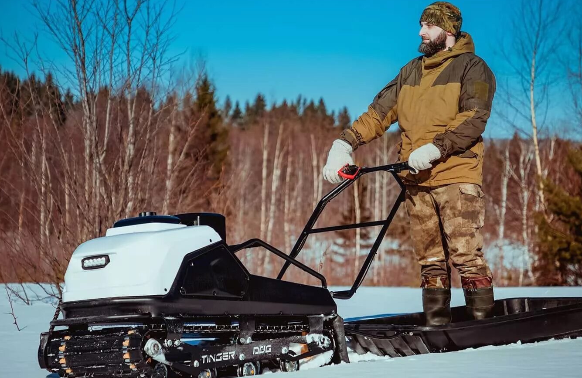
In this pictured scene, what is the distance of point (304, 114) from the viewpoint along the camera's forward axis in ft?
212

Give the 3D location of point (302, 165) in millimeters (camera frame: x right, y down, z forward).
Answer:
(694, -1415, 42721)

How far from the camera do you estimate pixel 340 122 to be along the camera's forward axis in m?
61.1

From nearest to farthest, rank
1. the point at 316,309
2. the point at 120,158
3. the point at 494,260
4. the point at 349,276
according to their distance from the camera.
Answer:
the point at 316,309 < the point at 120,158 < the point at 349,276 < the point at 494,260

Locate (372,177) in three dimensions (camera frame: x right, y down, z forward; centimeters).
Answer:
(487, -68, 4189)

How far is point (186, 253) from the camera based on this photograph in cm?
301

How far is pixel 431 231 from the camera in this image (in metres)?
4.21

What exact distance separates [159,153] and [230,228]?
8338mm

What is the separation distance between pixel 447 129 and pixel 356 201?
2725cm

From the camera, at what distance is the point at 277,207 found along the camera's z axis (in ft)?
127

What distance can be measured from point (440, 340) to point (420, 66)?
5.57ft

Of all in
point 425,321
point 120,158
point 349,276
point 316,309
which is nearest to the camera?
point 316,309

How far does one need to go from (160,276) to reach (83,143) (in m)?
3.41

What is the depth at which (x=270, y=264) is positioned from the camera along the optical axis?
24968mm

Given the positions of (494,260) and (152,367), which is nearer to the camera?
(152,367)

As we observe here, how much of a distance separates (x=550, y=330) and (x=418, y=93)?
159 centimetres

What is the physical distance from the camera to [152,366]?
9.39 ft

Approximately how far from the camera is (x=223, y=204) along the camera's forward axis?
10.9 metres

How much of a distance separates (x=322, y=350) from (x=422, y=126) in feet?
4.90

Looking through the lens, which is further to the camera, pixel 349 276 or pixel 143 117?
pixel 349 276

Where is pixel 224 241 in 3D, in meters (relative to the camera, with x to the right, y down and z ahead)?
(-0.32, 0.25, 3.32)

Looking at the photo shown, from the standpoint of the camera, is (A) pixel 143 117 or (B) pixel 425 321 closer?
(B) pixel 425 321

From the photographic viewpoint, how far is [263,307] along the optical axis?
3.30 metres
